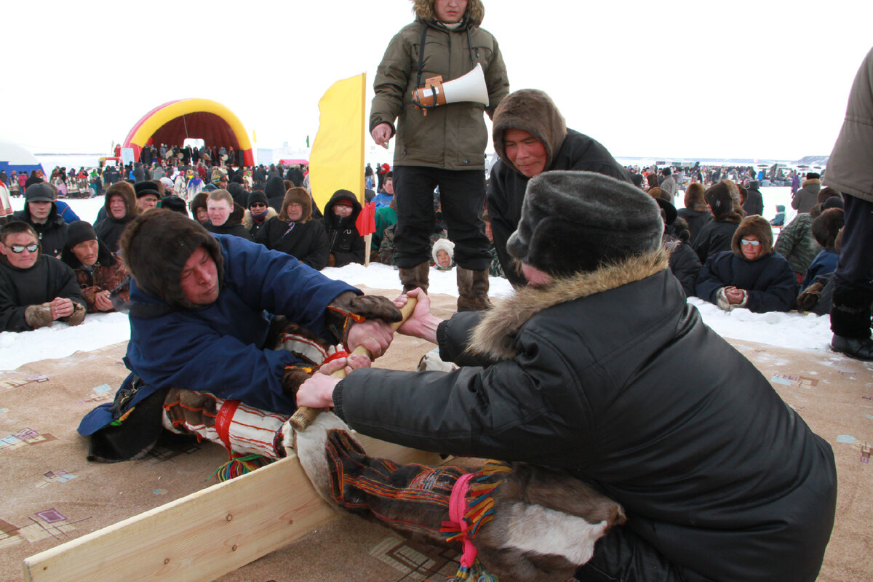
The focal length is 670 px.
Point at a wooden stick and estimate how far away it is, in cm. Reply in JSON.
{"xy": [311, 414], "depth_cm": 142.8}
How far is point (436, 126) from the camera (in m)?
2.700
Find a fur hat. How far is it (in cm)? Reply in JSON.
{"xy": [583, 223], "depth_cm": 112.6}
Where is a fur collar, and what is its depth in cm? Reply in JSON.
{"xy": [556, 294], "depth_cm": 113.5}
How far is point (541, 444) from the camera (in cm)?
110.6
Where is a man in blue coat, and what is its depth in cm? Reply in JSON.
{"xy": [222, 327], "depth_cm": 177.7}
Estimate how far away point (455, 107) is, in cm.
269.7
